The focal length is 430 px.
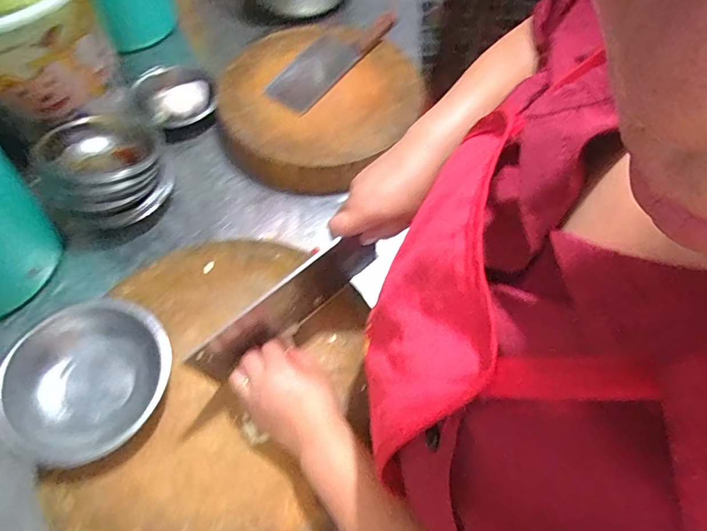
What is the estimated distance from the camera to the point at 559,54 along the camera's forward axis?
0.263 metres

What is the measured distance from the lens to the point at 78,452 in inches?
16.44

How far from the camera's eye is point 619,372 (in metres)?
0.154

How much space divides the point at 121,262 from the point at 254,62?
0.425 meters

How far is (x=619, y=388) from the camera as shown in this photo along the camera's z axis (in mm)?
155

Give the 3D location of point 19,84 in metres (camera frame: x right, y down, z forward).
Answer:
(-0.480, -0.260, 0.623)

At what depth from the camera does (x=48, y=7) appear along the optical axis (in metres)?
0.572

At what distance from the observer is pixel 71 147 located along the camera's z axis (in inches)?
25.41

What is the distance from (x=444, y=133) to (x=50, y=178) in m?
0.509

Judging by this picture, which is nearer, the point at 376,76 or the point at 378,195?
the point at 378,195

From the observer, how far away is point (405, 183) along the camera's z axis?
398 millimetres

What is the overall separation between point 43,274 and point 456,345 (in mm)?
637

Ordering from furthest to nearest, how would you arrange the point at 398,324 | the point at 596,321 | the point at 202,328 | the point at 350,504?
the point at 202,328, the point at 350,504, the point at 398,324, the point at 596,321

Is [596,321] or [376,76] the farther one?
[376,76]

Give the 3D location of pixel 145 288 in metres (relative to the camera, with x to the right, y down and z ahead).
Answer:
(-0.256, 0.028, 0.534)

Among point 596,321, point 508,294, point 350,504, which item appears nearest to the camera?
point 596,321

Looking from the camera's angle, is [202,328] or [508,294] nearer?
[508,294]

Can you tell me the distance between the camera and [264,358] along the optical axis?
16.95 inches

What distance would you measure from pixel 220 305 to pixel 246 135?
309 mm

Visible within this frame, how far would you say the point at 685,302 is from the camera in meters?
0.143

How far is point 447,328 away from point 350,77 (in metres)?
0.648

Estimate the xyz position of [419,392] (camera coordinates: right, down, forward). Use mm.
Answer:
(37, 72, 247)

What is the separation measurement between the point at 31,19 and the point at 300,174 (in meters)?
0.399
